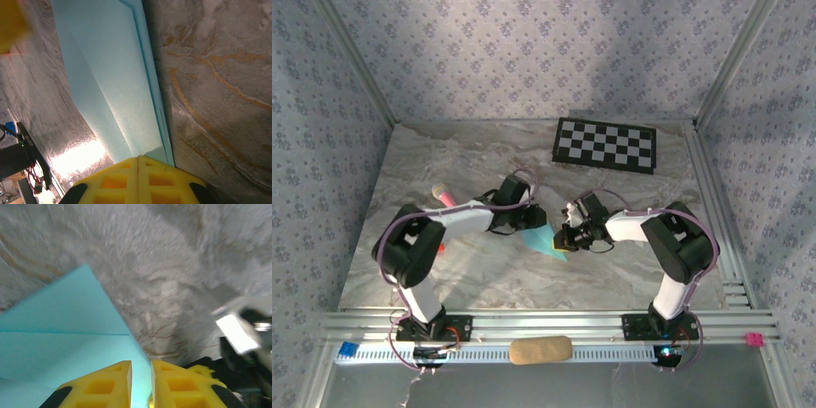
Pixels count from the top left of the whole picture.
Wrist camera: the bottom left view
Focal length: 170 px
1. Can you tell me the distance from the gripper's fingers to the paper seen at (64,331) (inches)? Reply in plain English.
Straight-line range from the fingertips to the paper seen at (64,331): 2.1 inches.
